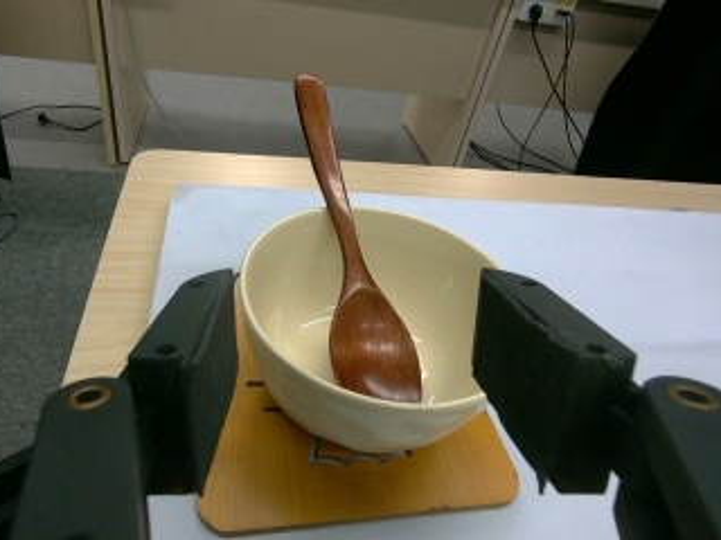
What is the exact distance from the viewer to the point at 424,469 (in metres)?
0.22

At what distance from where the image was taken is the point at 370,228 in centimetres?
25.2

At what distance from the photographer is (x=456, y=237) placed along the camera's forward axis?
0.25 meters

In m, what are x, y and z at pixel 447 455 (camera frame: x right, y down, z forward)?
(0.039, 0.084, 0.225)

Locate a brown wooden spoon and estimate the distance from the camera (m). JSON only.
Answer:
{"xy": [352, 259], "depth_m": 0.233}

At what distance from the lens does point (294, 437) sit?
0.21 m

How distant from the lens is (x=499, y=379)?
0.312 ft

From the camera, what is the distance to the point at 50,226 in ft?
4.18

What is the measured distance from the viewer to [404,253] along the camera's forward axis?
0.26m

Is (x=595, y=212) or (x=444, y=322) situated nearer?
(x=444, y=322)

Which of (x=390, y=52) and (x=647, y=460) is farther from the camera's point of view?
(x=390, y=52)

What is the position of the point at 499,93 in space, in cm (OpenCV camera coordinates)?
(47.5, -61.3, 173.8)

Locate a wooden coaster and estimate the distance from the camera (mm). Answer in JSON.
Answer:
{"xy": [370, 478], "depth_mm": 208}

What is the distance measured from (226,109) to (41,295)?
1.29 meters

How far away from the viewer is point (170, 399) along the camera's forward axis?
69 mm

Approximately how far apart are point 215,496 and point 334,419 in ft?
0.20

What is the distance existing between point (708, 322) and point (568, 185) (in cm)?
22.5

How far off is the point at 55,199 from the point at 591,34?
1.76 metres

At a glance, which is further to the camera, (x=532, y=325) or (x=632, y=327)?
(x=632, y=327)
